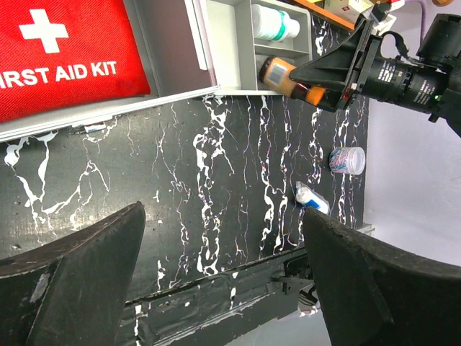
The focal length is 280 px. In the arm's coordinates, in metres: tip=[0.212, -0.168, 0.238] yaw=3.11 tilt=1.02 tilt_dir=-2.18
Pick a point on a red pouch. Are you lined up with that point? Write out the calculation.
Red pouch: at (69, 52)
Spot straight below the gripper: (94, 179)
Error right in the image ≈ -0.030 m
Error up in the image ≈ 0.124 m
Image right, in the arm's axes = (cos(yaw), sin(yaw)) = (cos(3.11), sin(3.11)) = (-1.000, 0.032)
Image up, in the arm's axes = (-sin(yaw), cos(yaw)) = (-0.032, -1.000)
Move = error right × image right + error up × image up = -0.030 × (-1.000, 0.032) + 0.124 × (-0.032, -1.000) = (0.026, -0.125) m
Goal = tip + move = (0.212, -0.168) + (0.026, -0.125) = (0.238, -0.293) m
Length of the move = √(0.026² + (-0.125)²) = 0.128 m
Lined up (within 0.02 m)? 0.128 ≥ 0.02, so no
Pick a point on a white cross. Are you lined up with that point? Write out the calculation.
White cross: at (42, 29)
Spot straight below the gripper: (94, 179)
Error right in the image ≈ -0.051 m
Error up in the image ≈ 0.139 m
Image right, in the arm's axes = (cos(yaw), sin(yaw)) = (cos(3.11), sin(3.11)) = (-1.000, 0.032)
Image up, in the arm's axes = (-sin(yaw), cos(yaw)) = (-0.032, -1.000)
Move = error right × image right + error up × image up = -0.051 × (-1.000, 0.032) + 0.139 × (-0.032, -1.000) = (0.047, -0.141) m
Goal = tip + move = (0.212, -0.168) + (0.047, -0.141) = (0.259, -0.309) m
Length of the move = √(0.047² + (-0.141)²) = 0.149 m
Lined up (within 0.02 m)? 0.149 ≥ 0.02, so no
